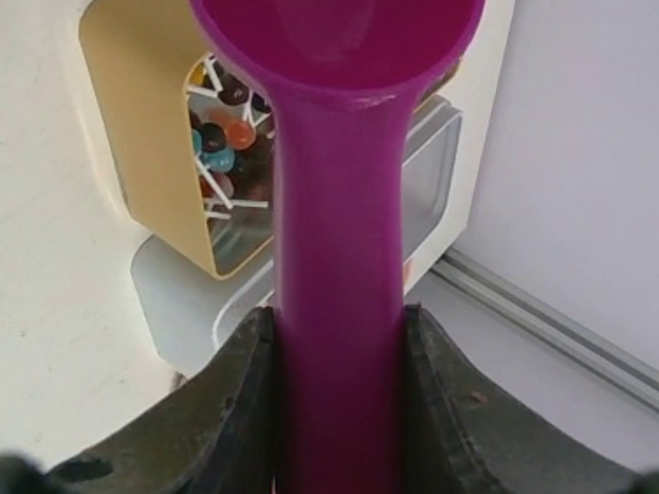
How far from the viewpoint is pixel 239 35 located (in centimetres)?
13.7

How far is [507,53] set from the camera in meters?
0.607

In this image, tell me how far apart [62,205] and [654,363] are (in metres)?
0.619

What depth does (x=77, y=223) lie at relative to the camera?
0.306 metres

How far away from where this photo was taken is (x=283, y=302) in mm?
131

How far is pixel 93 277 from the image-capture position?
0.332 metres

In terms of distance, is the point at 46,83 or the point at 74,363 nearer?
the point at 46,83

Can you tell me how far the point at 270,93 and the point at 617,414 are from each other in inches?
27.30

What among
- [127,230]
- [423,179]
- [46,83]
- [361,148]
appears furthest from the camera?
[423,179]

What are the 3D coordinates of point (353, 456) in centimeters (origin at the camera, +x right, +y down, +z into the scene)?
(0.4, 3.5, 12.6)

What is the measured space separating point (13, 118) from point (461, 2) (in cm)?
17.2

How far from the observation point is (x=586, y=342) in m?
0.756

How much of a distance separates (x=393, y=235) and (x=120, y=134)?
0.176 meters

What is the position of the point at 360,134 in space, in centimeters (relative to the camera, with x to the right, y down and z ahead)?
(0.5, -2.0, 13.2)

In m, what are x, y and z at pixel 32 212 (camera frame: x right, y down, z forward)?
(-0.110, -0.013, 0.283)

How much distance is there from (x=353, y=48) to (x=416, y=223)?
0.345 metres

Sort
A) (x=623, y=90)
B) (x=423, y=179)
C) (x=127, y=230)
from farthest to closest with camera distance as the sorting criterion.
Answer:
(x=623, y=90)
(x=423, y=179)
(x=127, y=230)

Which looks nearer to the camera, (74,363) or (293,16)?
(293,16)

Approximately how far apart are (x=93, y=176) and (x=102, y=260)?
0.046 m

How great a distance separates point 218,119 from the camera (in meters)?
0.335

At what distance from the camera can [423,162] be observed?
1.516ft

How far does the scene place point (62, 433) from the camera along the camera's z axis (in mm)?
375

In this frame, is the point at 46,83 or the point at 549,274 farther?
the point at 549,274
